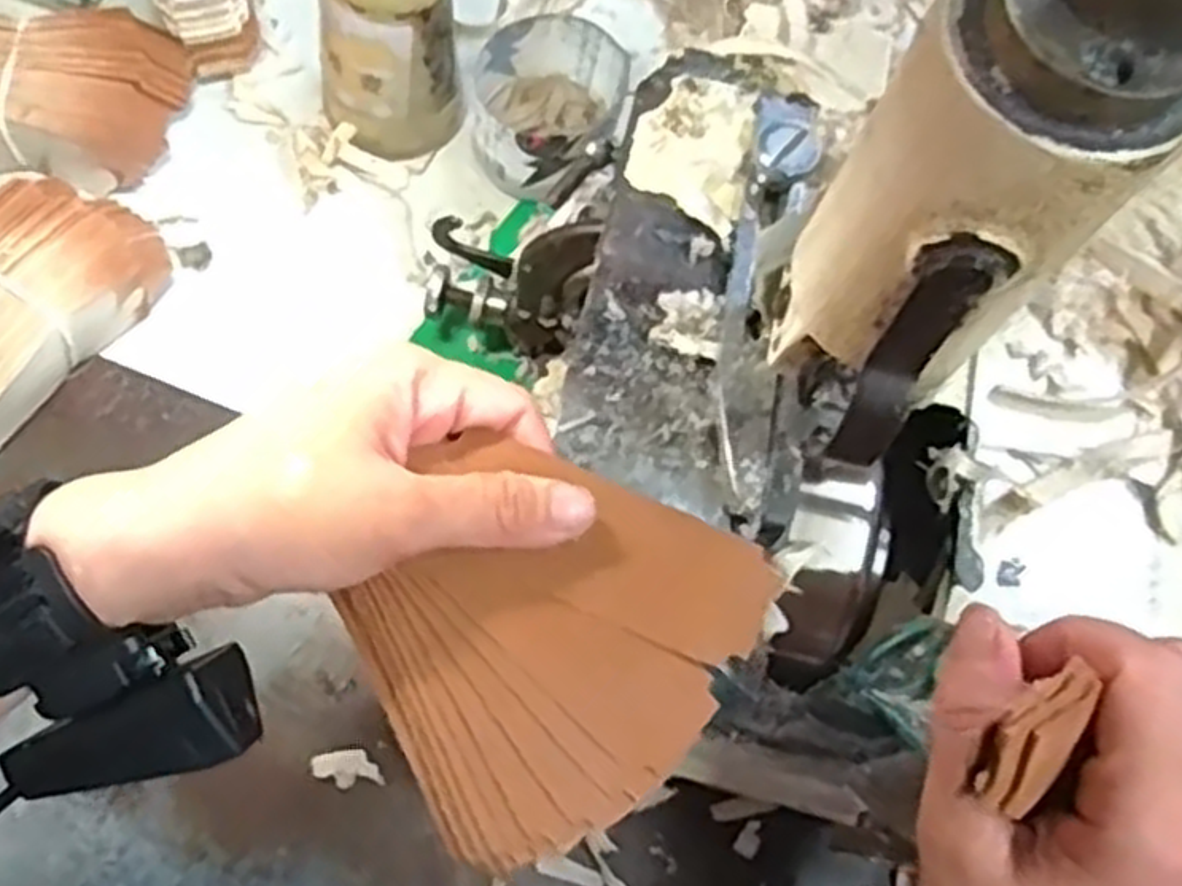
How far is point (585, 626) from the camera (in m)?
0.287
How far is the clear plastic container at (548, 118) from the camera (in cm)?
50.9
